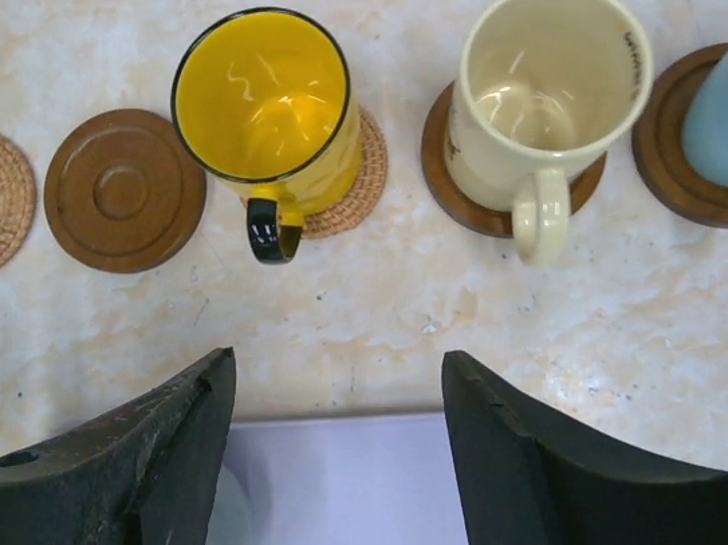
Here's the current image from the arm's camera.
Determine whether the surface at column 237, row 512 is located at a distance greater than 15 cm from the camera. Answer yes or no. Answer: yes
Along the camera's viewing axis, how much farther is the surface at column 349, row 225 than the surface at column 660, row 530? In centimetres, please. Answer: 27.8 cm
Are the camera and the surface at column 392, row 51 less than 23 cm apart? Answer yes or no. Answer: no
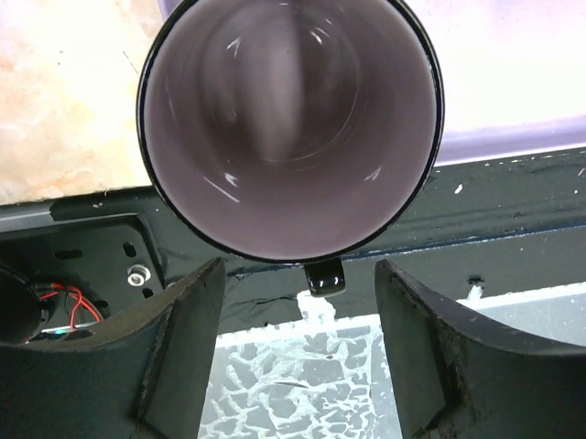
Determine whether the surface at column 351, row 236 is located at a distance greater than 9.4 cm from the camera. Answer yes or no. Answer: yes
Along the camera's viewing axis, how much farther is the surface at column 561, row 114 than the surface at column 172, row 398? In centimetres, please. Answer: 10.8 cm
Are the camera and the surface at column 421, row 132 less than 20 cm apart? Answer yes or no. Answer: yes
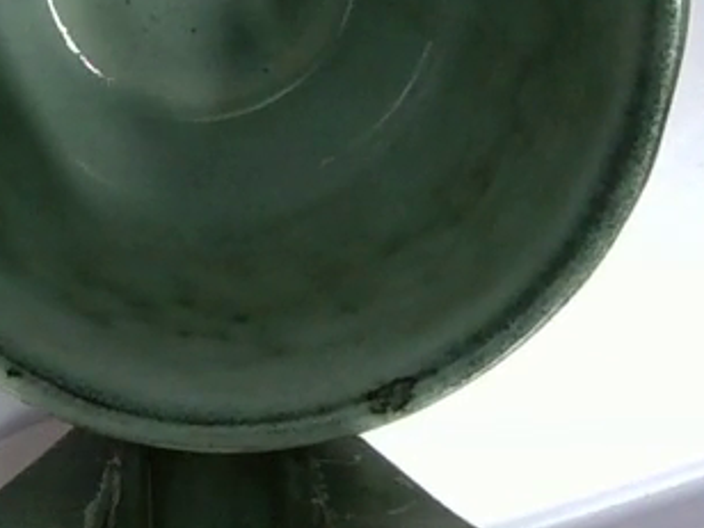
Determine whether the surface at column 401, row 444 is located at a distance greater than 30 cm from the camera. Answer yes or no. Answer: no
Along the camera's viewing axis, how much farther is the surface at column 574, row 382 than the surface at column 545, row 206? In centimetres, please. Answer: 12.2 cm
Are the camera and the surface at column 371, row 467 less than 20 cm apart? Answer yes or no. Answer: yes
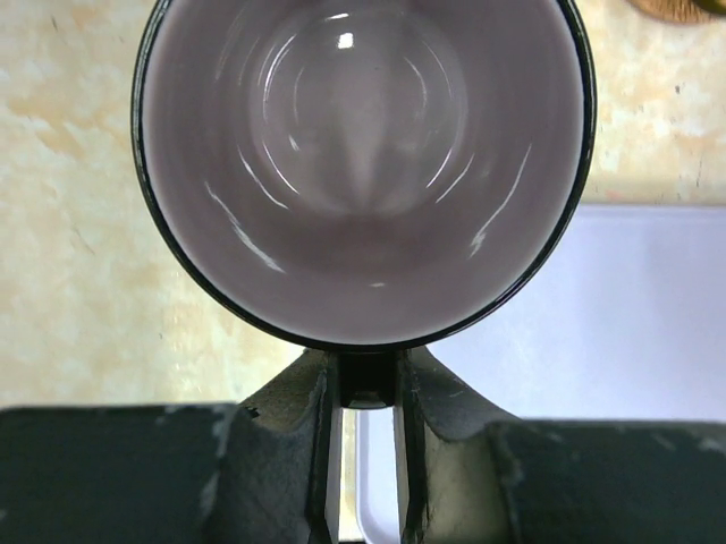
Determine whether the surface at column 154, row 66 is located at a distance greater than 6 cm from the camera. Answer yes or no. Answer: yes
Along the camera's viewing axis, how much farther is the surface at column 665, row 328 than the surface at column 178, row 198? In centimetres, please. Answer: 18.9 cm
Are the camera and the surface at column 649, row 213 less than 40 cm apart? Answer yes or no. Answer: yes
